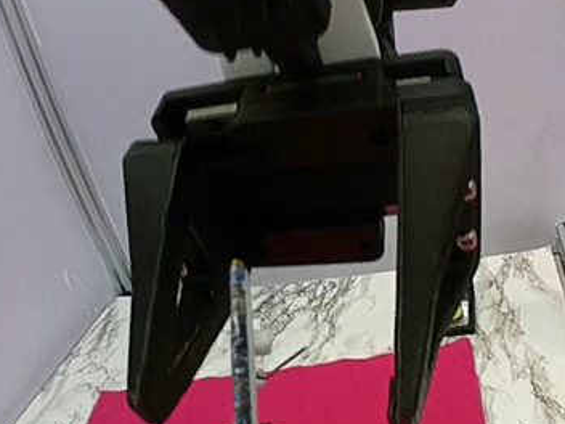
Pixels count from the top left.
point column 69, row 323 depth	0.821 m
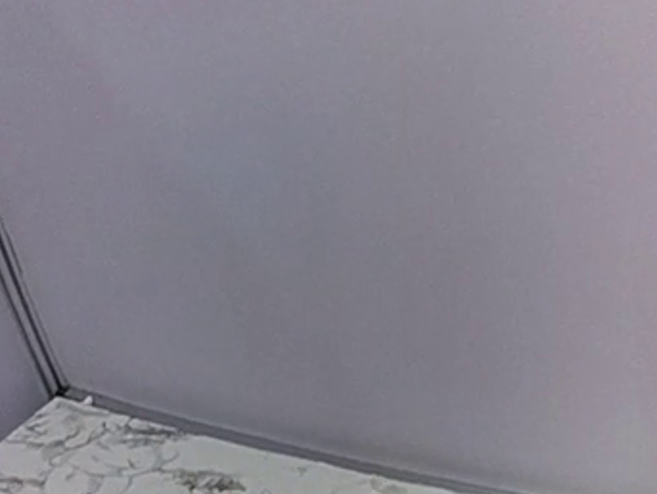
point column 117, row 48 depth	0.650 m
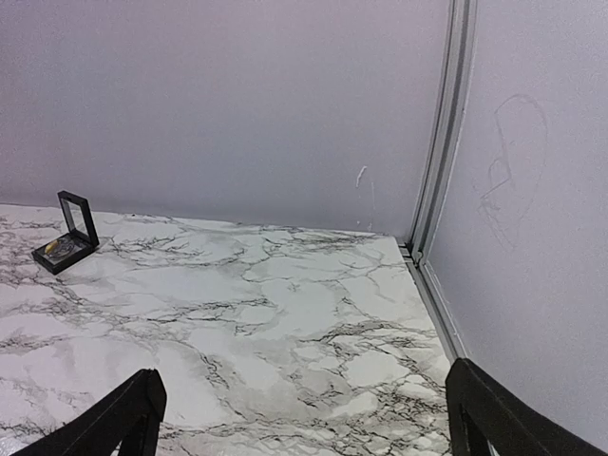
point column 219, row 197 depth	0.494 m
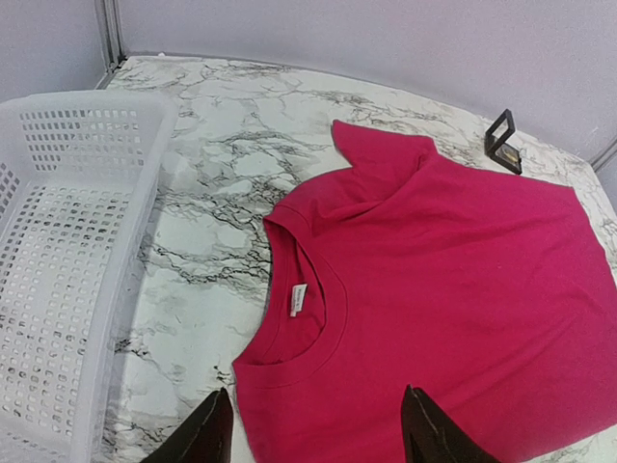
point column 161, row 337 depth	0.258 m
